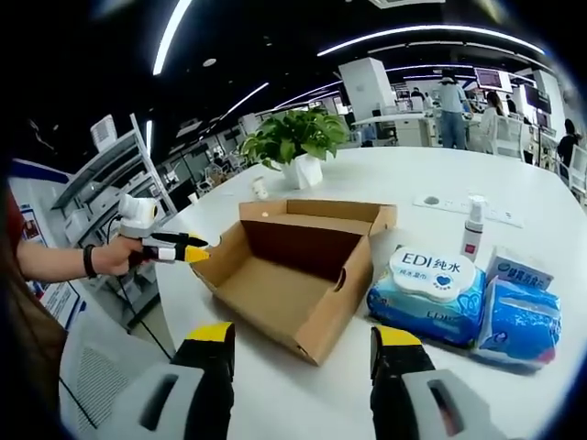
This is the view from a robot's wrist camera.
how far is it the point at (x=448, y=136) to the point at (x=331, y=396)
Answer in inches. Round it. Just the number.

113

Depth to the point at (x=331, y=396), please. Answer in inches. Round it. Just the number.

6

Tell me the distance from the viewpoint to the point at (x=348, y=353). Answer in inches. Round it. Just the number.

8

